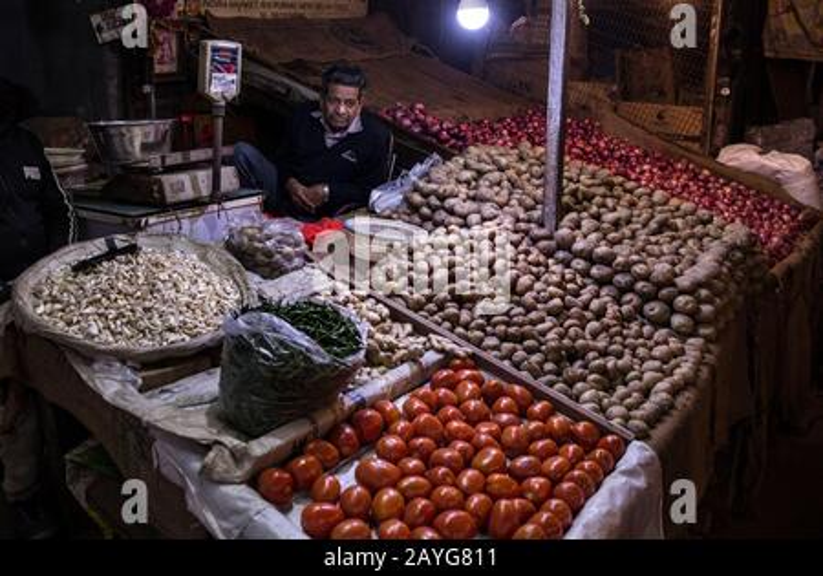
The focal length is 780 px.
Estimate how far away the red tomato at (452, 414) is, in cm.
308.8
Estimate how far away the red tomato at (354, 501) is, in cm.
255.5
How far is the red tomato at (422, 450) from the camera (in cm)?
285.9
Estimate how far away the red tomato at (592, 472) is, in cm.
281.2
